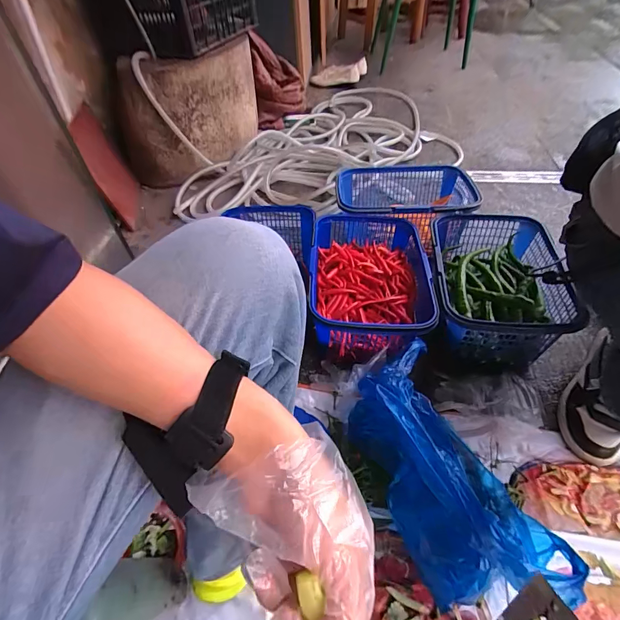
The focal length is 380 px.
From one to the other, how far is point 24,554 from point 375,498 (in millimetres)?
477

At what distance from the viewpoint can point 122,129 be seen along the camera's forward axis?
1135 mm

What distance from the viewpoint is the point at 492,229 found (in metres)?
0.836

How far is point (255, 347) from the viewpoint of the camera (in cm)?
30.2

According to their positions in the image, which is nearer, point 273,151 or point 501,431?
point 501,431

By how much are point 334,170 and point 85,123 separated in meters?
0.784

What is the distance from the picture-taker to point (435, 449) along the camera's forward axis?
47.9 cm

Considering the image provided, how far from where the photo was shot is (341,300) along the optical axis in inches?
29.74

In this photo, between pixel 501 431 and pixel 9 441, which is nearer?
pixel 9 441

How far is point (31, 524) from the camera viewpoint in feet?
0.835

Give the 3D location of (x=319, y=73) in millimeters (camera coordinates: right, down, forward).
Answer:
(46, -1123, 1782)

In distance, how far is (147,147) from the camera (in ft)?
3.800

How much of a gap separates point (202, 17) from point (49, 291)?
3.790 feet

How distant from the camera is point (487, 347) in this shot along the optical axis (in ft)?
2.283

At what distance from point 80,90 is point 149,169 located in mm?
265

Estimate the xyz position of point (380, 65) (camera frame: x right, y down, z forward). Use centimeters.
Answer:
(37.5, -129.2, 198.5)

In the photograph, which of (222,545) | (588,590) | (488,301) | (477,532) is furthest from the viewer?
(488,301)

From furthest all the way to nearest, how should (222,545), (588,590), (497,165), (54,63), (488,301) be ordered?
(497,165) > (54,63) > (488,301) > (588,590) > (222,545)

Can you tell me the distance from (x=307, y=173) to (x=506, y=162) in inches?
26.92

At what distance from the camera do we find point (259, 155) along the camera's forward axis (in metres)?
1.290

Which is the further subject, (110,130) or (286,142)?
(286,142)

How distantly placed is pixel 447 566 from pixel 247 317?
39.9cm

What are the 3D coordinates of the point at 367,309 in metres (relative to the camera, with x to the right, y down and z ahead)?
(0.115, -0.002, 0.744)
